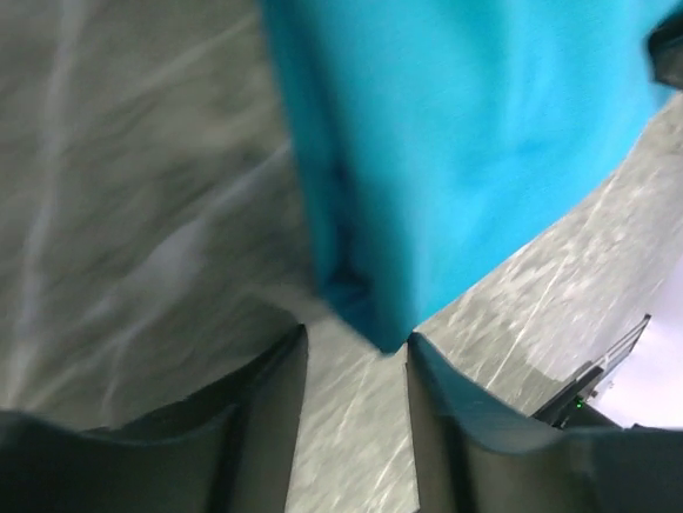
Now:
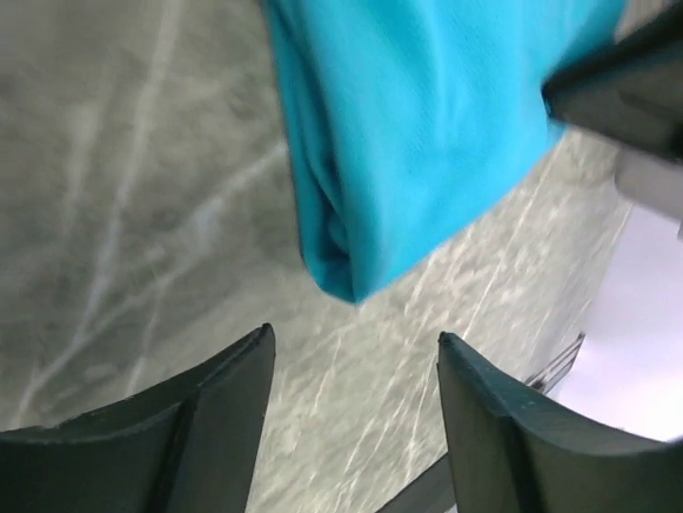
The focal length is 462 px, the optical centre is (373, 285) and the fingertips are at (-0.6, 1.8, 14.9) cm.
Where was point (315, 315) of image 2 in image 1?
[336, 346]
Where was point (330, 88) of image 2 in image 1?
[341, 68]
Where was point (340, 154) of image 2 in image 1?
[354, 161]
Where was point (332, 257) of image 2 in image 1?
[353, 283]
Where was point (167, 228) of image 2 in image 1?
[118, 272]
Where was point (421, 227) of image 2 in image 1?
[474, 243]
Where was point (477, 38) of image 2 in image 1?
out of view
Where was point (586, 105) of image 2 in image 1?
out of view
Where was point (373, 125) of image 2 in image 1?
[405, 121]
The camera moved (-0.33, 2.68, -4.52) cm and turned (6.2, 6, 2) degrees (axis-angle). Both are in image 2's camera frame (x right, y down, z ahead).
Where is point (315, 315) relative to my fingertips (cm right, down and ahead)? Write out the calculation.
Match in image 1: (336, 346)
Lens distortion: small
Corrected for the turn = (336, 346) rotated by (-6.2, -6, -2) degrees = (289, 401)
Parallax in y = 401 - 315 = 86 px
Pixels from centre = 401 - 285 = 116 px
Depth = (focal length * move down - pixels from centre * move ahead) / parallax = (462 * 2.68 - 116 * (-4.52)) / 86 = (1238.16 - (-524.32)) / 86 = 1762.48 / 86 = 20.5 cm
Right of the camera = (x - centre x) * depth / focal length = (315 - 373) * 20.5 / 462 = -2.6 cm
Down from the camera = (y - centre y) * depth / focal length = (315 - 285) * 20.5 / 462 = 1.3 cm
From the fingertips = (right, down, depth) - fingertips = (-2.6, 1.3, 20.5) - (-0.6, 1.8, 14.9) = (-2.0, -0.5, 5.6) cm
If I closed now, would that point be between the fingertips? no
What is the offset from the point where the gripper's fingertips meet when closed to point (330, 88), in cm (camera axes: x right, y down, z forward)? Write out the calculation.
Match in image 1: (341, 68)
Lens distortion: small
Corrected for the turn = (341, 68) rotated by (-6.2, -6, -2) degrees = (288, 126)
Parallax in x = 288 - 330 = -42 px
Pixels from centre = 288 - 373 = -85 px
Depth = (focal length * move right - pixels from centre * move ahead) / parallax = (462 * (-0.33) - (-85) * (-4.52)) / (-42) = (-152.46 - 384.2) / (-42) = -536.66 / (-42) = 12.8 cm
Right of the camera = (x - centre x) * depth / focal length = (330 - 373) * 12.8 / 462 = -1.2 cm
Down from the camera = (y - centre y) * depth / focal length = (88 - 285) * 12.8 / 462 = -5.5 cm
From the fingertips = (right, down, depth) - fingertips = (-1.2, -5.5, 12.8) - (-0.6, 1.8, 14.9) = (-0.6, -7.3, -2.1) cm
If I closed now, would that point be between the fingertips? no
